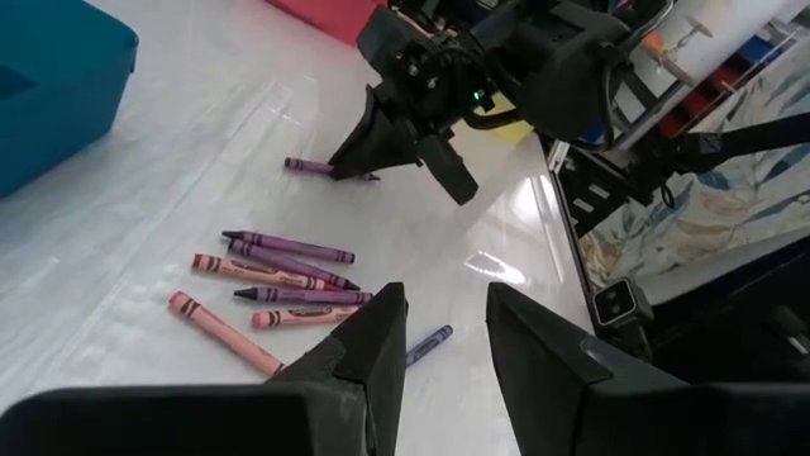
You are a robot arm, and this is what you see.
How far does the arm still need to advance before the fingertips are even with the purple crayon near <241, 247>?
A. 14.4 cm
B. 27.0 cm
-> A
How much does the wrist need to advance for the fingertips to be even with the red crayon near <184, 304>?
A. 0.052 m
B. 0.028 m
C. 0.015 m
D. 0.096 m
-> D
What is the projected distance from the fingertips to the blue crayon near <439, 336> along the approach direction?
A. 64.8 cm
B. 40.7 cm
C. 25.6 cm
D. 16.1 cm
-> D
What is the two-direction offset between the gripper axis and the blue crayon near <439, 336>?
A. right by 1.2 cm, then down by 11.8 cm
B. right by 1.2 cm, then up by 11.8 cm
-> A
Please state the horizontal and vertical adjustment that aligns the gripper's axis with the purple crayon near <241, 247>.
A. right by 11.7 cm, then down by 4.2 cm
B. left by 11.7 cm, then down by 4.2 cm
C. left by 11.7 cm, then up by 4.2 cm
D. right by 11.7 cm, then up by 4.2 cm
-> B
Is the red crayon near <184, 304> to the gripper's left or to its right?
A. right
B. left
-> B
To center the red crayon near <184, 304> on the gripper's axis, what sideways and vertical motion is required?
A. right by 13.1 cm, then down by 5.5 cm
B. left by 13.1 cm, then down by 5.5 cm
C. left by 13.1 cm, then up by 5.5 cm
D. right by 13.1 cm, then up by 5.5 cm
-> B
